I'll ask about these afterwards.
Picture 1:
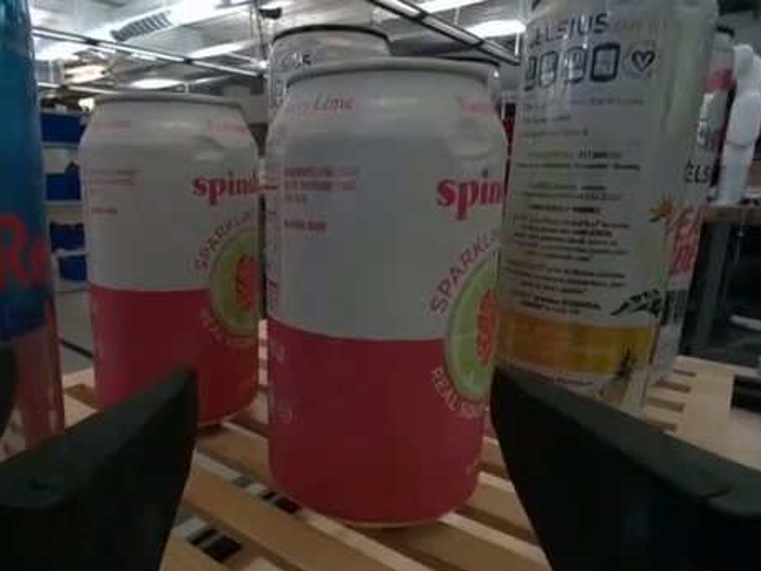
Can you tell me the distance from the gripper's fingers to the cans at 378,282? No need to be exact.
3 cm
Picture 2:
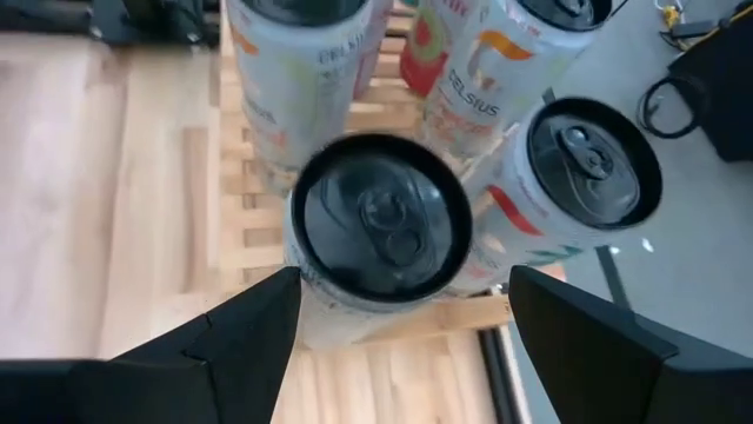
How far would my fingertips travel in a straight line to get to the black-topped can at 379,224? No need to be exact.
2 cm
